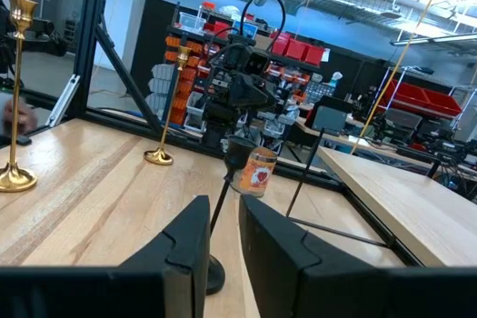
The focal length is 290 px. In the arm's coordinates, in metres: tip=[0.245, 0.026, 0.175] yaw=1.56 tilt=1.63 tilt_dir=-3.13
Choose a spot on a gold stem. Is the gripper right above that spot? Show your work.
Gold stem: pixel (18, 40)
Spot straight below the gripper: below the picture
Offset right in the picture ~ -0.239 m
Offset up in the picture ~ 0.270 m
Picture right, in the arm's axes = (cos(yaw), sin(yaw)) = (cos(1.56), sin(1.56)) = (0.011, 1.000)
Picture up, in the arm's axes = (-sin(yaw), cos(yaw)) = (-1.000, 0.011)
Move = offset right * picture right + offset up * picture up = -0.239 * (0.011, 1.000) + 0.270 * (-1.000, 0.011) = (-0.273, -0.236) m
Target = tip + move = (0.245, 0.026) + (-0.273, -0.236) = (-0.028, -0.210) m
Length of the move = sqrt((-0.273)**2 + (-0.236)**2) = 0.361 m
Lined up (within 0.02 m)? 0.361 >= 0.02, so no
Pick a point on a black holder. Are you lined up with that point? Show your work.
Black holder: pixel (241, 146)
Spot straight below the gripper: below the picture
Offset right in the picture ~ 0.037 m
Offset up in the picture ~ 0.181 m
Picture right, in the arm's axes = (cos(yaw), sin(yaw)) = (cos(1.56), sin(1.56)) = (0.011, 1.000)
Picture up, in the arm's axes = (-sin(yaw), cos(yaw)) = (-1.000, 0.011)
Move = offset right * picture right + offset up * picture up = 0.037 * (0.011, 1.000) + 0.181 * (-1.000, 0.011) = (-0.181, 0.039) m
Target = tip + move = (0.245, 0.026) + (-0.181, 0.039) = (0.064, 0.065) m
Length of the move = sqrt((-0.181)**2 + 0.039**2) = 0.185 m
Lined up (within 0.02 m)? 0.185 >= 0.02, so no
